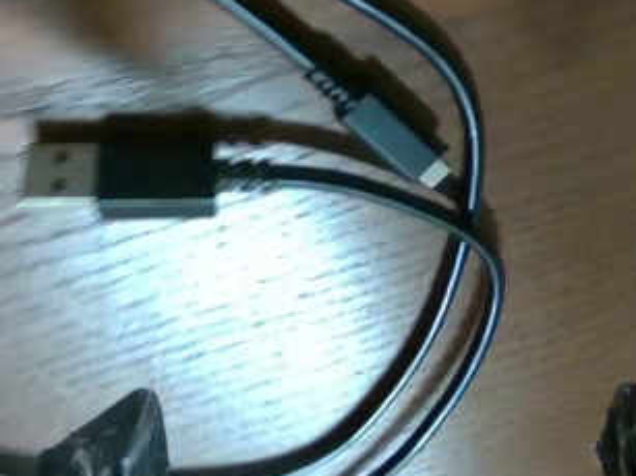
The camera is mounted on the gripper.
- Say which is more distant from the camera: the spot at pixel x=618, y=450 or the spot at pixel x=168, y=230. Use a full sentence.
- In terms of distance to the camera, between the spot at pixel x=618, y=450 and the spot at pixel x=168, y=230 the larger belongs to the spot at pixel x=168, y=230.
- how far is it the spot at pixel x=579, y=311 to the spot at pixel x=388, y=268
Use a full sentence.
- In the real scene, the spot at pixel x=579, y=311 and the spot at pixel x=388, y=268 are separated by 5.6 cm, point to point.
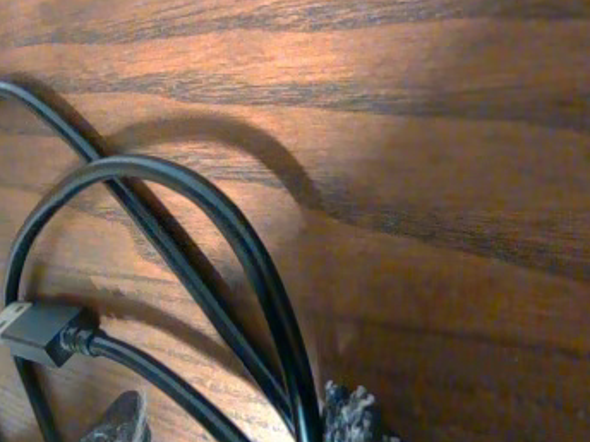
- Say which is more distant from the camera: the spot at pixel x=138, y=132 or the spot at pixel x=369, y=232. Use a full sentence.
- In terms of distance to the camera, between the spot at pixel x=138, y=132 and the spot at pixel x=369, y=232 the larger belongs to the spot at pixel x=138, y=132.
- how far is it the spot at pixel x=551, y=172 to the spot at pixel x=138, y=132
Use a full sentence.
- In the real scene, the spot at pixel x=551, y=172 and the spot at pixel x=138, y=132 are separated by 7.2 cm, point to point.
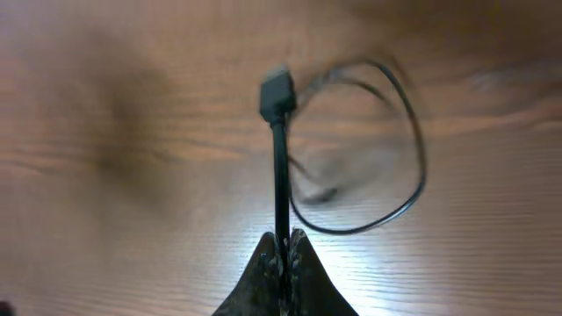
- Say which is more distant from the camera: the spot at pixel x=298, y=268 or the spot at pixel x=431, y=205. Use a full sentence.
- In terms of distance to the camera, between the spot at pixel x=298, y=268 and the spot at pixel x=431, y=205 the larger belongs to the spot at pixel x=431, y=205.
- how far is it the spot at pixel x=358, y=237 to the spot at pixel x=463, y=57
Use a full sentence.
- In the real scene, the spot at pixel x=358, y=237 and the spot at pixel x=463, y=57 are separated by 18.0 cm, point to point.
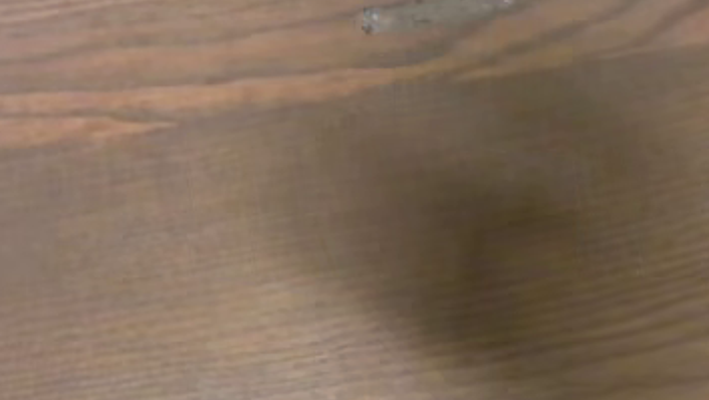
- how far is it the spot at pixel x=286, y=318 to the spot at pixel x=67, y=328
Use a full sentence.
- In the real scene, the spot at pixel x=286, y=318 and the spot at pixel x=67, y=328 are separated by 9.8 cm, point to point.
